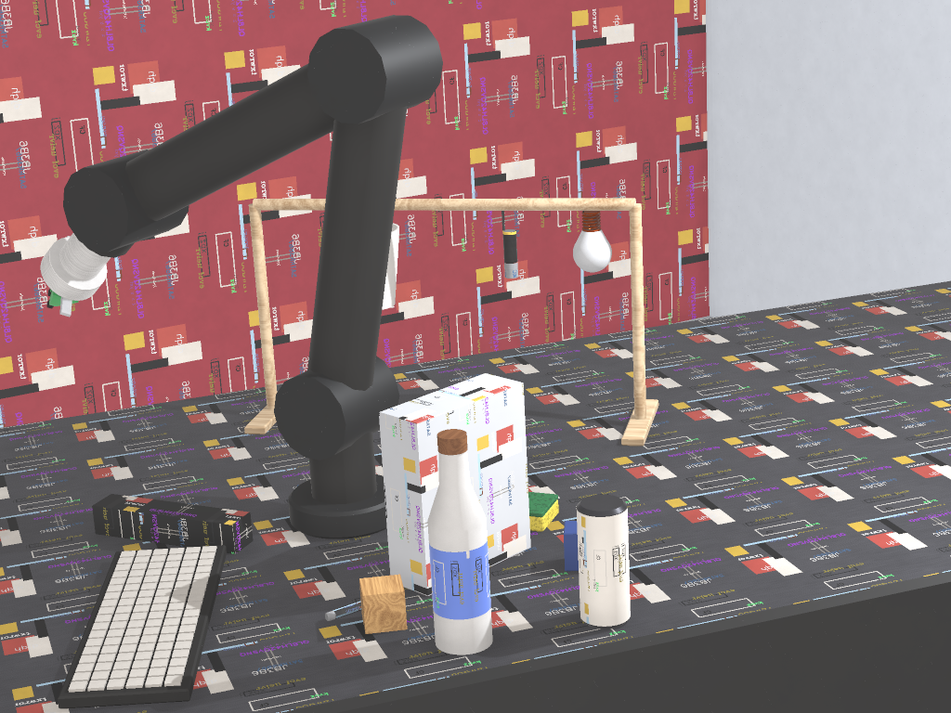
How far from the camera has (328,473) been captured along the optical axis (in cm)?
214.2

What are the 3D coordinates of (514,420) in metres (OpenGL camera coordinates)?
(0.045, -0.072, -2.024)

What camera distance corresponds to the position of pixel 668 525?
6.976 ft

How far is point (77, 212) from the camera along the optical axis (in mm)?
2172

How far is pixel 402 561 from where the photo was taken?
1.988 m

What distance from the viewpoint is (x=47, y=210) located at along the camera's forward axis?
16.296 feet

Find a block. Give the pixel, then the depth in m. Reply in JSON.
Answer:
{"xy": [383, 603], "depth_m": 1.885}

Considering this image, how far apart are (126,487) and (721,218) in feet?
12.845

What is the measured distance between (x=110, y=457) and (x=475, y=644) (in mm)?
809

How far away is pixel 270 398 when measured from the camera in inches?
100.95

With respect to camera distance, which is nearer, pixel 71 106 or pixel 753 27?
pixel 71 106

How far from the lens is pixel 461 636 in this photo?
183.0 centimetres

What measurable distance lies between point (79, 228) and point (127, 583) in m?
0.455

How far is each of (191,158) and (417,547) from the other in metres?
0.532

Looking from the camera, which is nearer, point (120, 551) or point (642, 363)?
point (120, 551)

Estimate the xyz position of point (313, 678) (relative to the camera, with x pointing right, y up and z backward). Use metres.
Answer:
(-0.164, -0.325, -1.804)

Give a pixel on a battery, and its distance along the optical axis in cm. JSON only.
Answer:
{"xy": [510, 253], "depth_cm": 241.5}

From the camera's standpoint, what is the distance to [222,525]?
2.106 m

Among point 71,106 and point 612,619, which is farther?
point 71,106
